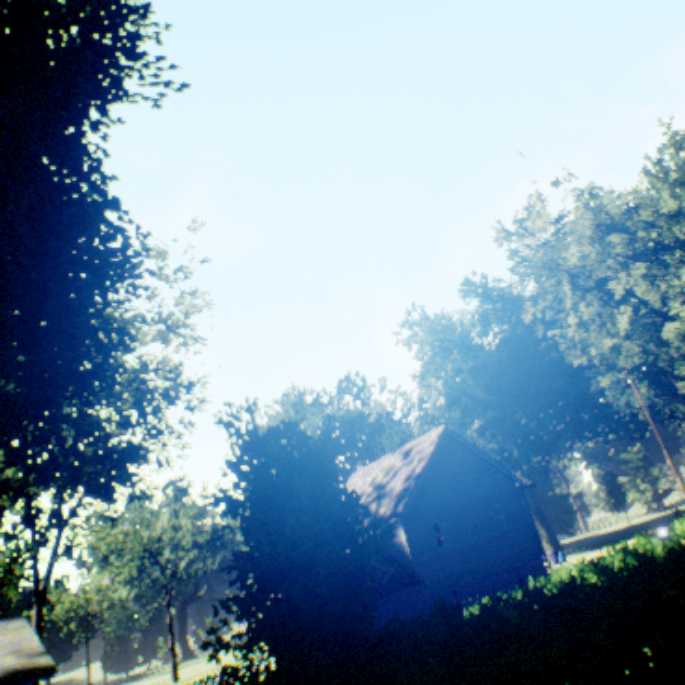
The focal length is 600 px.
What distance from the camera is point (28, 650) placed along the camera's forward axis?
74.5 feet

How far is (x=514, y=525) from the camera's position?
3971 centimetres

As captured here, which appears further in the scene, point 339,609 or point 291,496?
point 291,496

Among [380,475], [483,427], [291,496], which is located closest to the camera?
[291,496]

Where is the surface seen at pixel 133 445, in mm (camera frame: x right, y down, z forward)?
(-12201, 5761, 36975)

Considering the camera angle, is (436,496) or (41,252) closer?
(41,252)

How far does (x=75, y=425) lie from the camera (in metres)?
31.3

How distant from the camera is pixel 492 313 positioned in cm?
7898

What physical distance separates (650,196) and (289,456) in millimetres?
64681

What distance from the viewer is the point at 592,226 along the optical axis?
1211 inches

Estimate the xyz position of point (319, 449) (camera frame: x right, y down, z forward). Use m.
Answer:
(-0.53, 2.48, 15.00)

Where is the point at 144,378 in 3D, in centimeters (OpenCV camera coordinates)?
(-1306, 212, 4107)

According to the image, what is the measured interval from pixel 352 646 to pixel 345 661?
453 millimetres

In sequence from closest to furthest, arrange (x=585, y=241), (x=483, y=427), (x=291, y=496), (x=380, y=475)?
(x=291, y=496)
(x=585, y=241)
(x=380, y=475)
(x=483, y=427)

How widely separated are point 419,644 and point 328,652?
7.35ft

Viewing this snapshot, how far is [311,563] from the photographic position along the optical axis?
13909 millimetres

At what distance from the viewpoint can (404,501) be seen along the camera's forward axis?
3537 centimetres

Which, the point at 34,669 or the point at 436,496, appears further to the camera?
the point at 436,496

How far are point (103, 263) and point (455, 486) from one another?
2659cm

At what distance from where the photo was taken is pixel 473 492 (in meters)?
39.1

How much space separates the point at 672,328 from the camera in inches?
1183

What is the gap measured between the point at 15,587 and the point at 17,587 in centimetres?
19

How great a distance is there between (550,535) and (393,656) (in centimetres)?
7172
